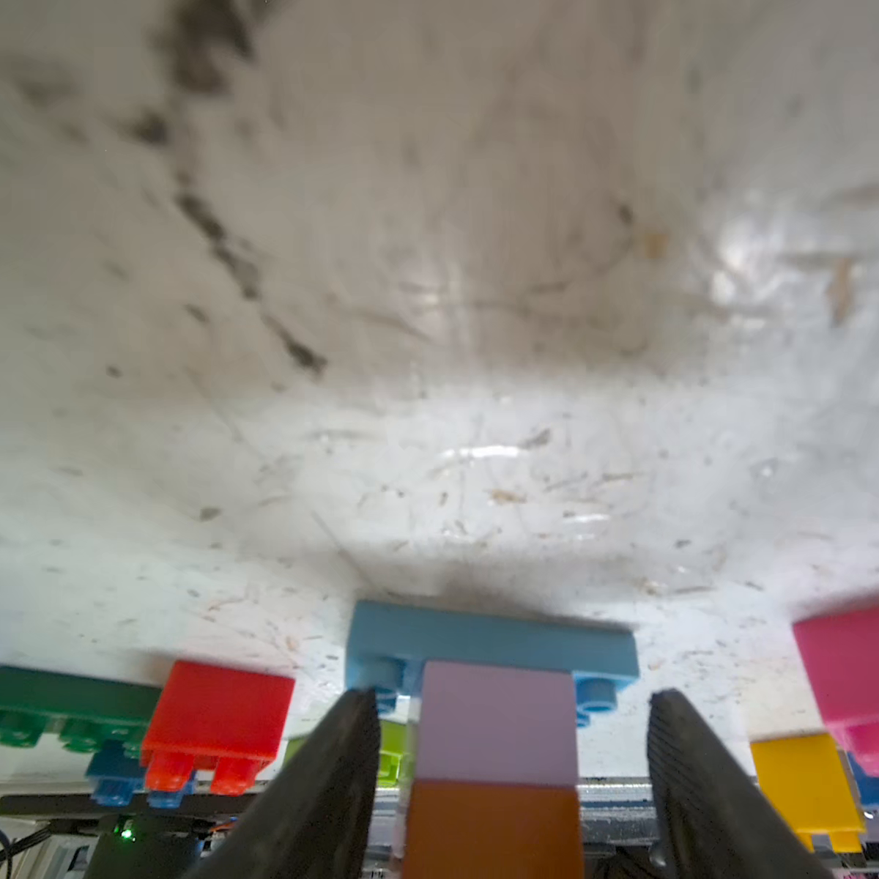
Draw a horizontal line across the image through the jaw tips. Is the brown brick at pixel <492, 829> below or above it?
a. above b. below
b. below
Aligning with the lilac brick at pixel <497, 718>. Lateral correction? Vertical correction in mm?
left 3 mm; down 0 mm
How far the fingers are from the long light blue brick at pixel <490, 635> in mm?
15 mm
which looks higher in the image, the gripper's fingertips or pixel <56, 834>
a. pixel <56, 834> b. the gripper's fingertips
b. the gripper's fingertips
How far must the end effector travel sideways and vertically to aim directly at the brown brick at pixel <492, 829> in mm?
left 4 mm; down 8 mm
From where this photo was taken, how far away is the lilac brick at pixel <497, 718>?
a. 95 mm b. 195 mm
a. 95 mm
